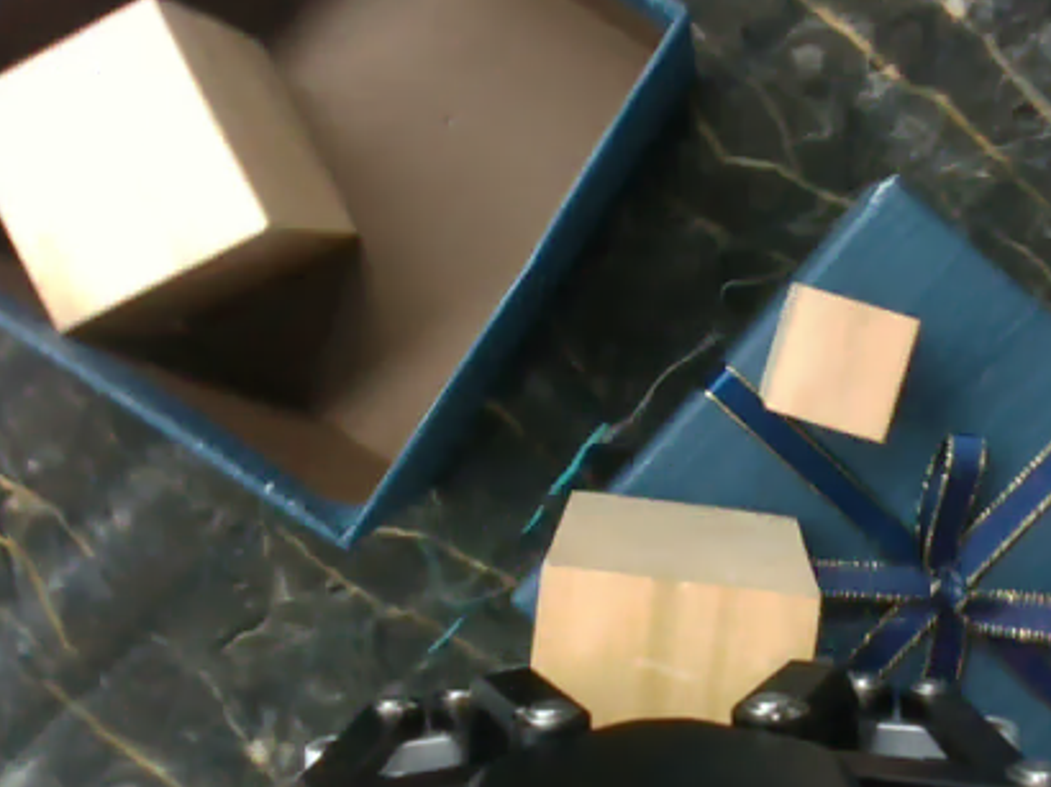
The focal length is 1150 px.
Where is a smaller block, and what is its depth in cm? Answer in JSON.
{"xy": [842, 347], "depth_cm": 26.6}
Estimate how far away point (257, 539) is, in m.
0.336
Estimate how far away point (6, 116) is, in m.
0.272
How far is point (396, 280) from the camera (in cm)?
32.8
